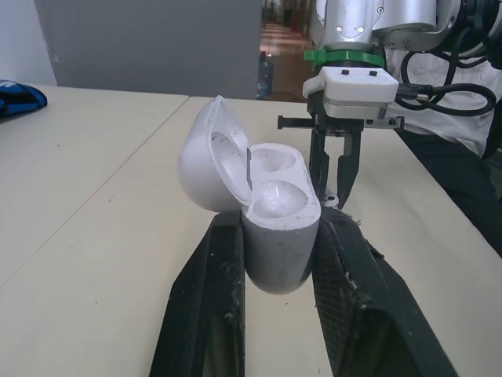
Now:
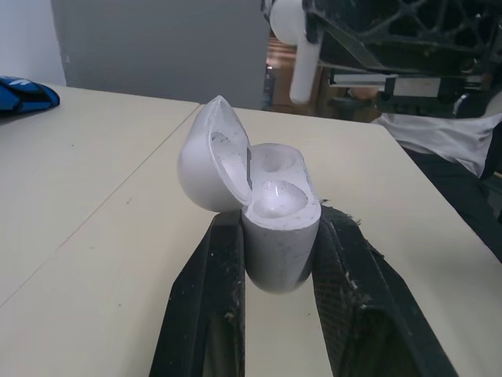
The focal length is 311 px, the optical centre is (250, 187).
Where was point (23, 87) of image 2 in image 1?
[8, 89]
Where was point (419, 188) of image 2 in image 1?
[412, 171]
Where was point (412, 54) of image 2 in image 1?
moved
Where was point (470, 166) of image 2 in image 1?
[471, 146]
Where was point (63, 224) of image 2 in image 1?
[46, 226]
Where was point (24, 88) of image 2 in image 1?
[9, 90]
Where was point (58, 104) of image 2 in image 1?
[45, 105]
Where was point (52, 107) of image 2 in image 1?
[39, 108]
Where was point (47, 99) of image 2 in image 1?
[34, 100]
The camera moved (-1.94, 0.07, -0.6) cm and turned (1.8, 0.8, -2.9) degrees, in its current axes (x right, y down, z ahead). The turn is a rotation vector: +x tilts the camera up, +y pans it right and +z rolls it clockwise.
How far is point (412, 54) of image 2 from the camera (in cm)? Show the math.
Same point in image 1: it moved, so can't triangulate
Estimated depth ≈ 7.6 cm
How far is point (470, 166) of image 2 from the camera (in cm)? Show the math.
Same point in image 1: (471, 146)
Lens distortion: small
Without the rotation = (471, 146) rotated by (-1.8, -0.8, 2.9) degrees = (465, 167)
Disparity in x = 465 − 470 = -5 px, too small to triangulate
Estimated depth ≈ 101.9 cm
